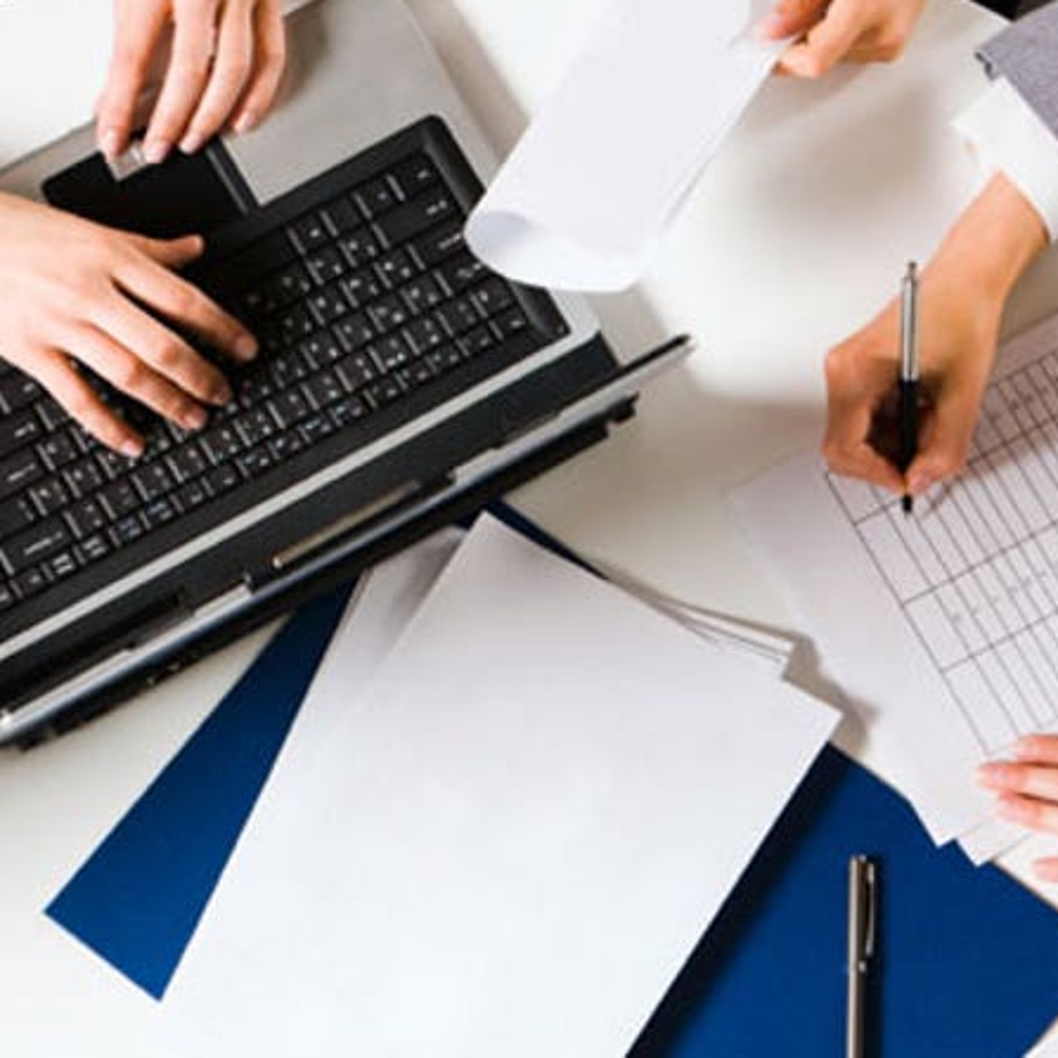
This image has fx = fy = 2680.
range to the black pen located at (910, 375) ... 1.24 meters
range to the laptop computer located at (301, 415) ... 1.25 meters
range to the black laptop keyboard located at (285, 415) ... 1.25 meters
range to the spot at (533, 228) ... 1.17 meters
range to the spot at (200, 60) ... 1.29 meters
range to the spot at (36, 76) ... 1.36 meters
